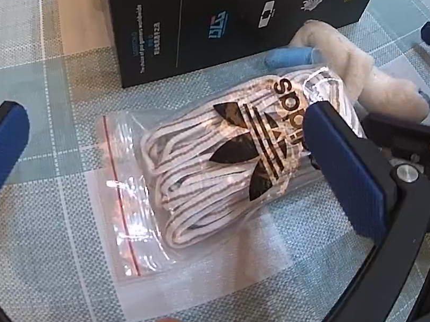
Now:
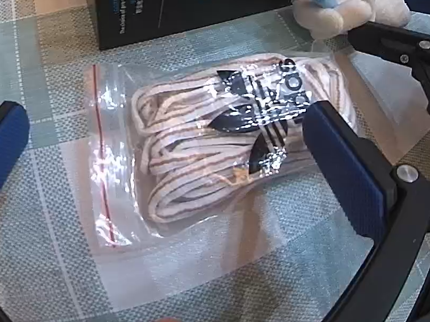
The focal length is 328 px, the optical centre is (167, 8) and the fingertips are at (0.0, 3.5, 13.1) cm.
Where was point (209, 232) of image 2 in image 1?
[218, 253]
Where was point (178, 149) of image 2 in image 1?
[184, 185]
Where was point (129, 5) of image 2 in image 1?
[147, 48]
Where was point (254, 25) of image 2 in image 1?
[267, 61]
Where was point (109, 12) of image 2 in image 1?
[129, 54]
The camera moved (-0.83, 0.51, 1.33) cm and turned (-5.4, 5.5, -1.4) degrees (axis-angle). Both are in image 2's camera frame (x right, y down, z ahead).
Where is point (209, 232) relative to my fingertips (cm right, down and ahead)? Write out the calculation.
In image 1: (218, 253)
Lens distortion: too large to triangulate
Depth ≈ 10.9 cm
Right of the camera ≈ 1.7 cm
Down from the camera ≈ 9.0 cm
Offset = (right, down, depth) − fingertips = (1.7, 9.0, 10.9) − (0.0, 3.5, 13.1) = (1.7, 5.5, -2.2) cm
Would closing now pinch that exact spot? no
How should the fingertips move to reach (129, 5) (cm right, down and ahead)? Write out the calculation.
In image 1: (147, 48)
Lens distortion: small
Corrected for the turn = (147, 48) rotated by (5.4, -5.5, 1.4) degrees = (115, 16)
Shift in x = 115 − 129 = -14 px
Pixels from centre = 115 − 167 = -52 px
Depth = (focal length × move right − pixels from centre × move ahead) / shift = (328 × (-0.83) − (-52) × 1.33) / (-14) = (-272.24 − (-69.16)) / (-14) = -203.08 / (-14) = 14.5 cm
Right of the camera = (x − centre x) × depth / focal length = (129 − 167) × 14.5 / 328 = -1.7 cm
Down from the camera = (y − centre y) × depth / focal length = (5 − 8) × 14.5 / 328 = -0.1 cm
Offset = (right, down, depth) − fingertips = (-1.7, -0.1, 14.5) − (0.0, 3.5, 13.1) = (-1.7, -3.6, 1.4) cm
Would closing now pinch that exact spot? no
